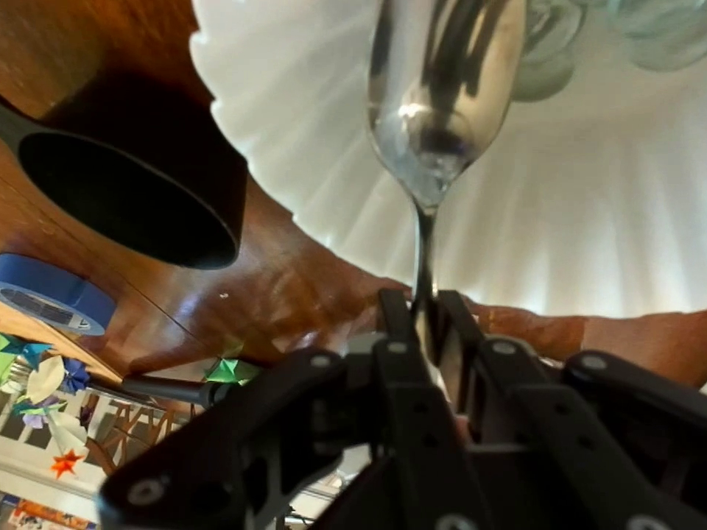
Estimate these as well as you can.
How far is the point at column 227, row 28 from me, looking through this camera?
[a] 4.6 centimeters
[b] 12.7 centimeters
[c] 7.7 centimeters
b
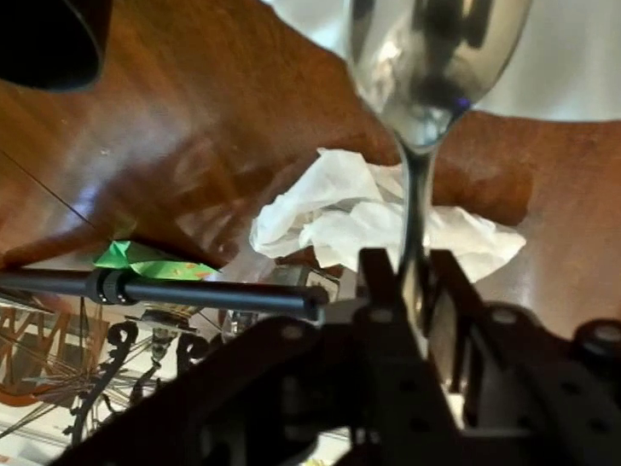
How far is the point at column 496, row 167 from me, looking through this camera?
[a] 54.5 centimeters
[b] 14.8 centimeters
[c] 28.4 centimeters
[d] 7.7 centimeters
c
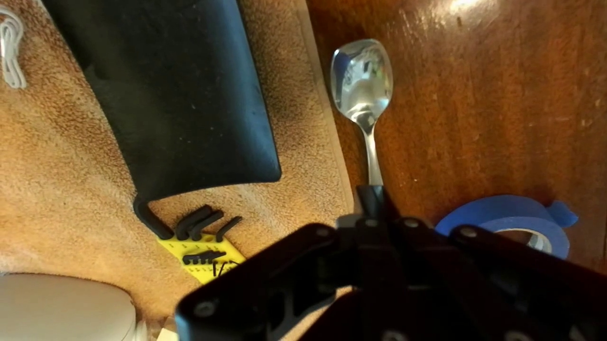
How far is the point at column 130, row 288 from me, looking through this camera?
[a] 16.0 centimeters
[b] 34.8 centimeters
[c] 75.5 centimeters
b
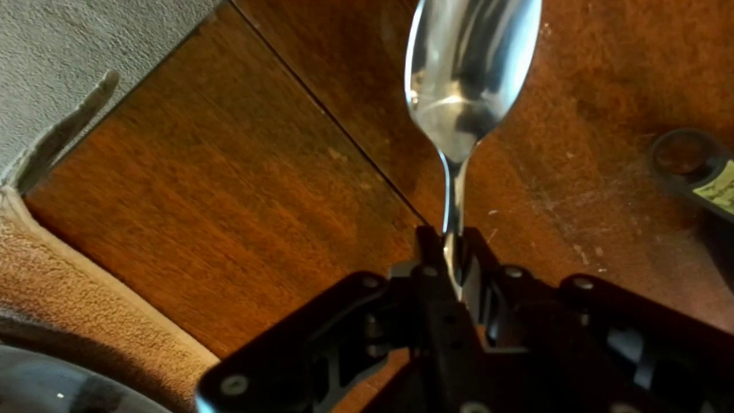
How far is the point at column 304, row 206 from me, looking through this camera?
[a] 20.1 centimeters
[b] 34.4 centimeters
a
